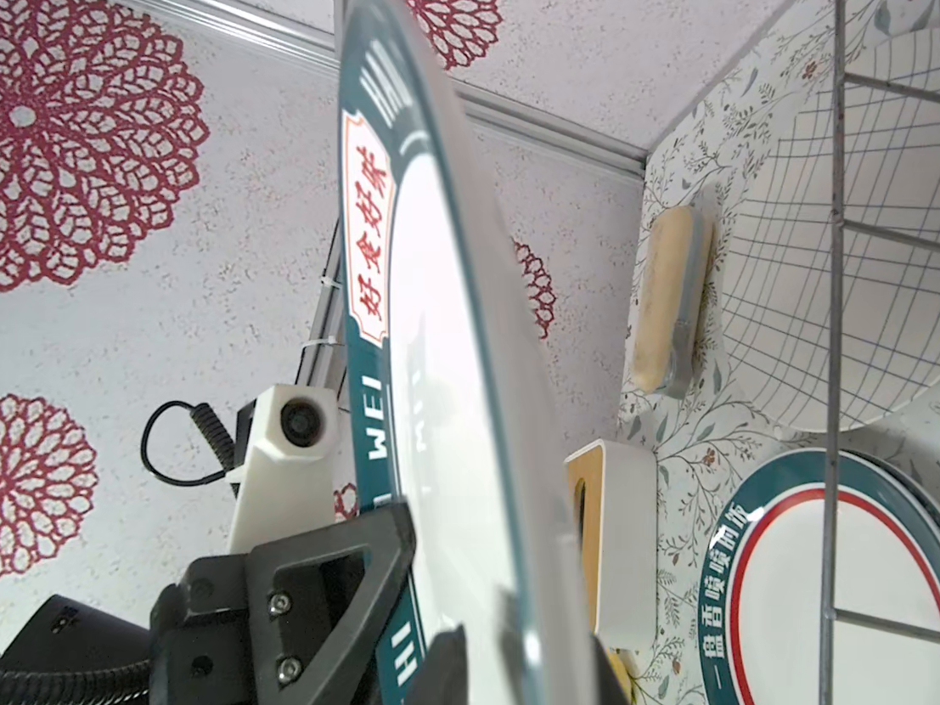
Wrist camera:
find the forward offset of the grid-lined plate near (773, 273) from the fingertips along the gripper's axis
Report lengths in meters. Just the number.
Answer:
0.371
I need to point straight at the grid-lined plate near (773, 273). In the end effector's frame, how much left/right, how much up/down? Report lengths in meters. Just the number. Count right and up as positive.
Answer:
(0.213, -0.075)
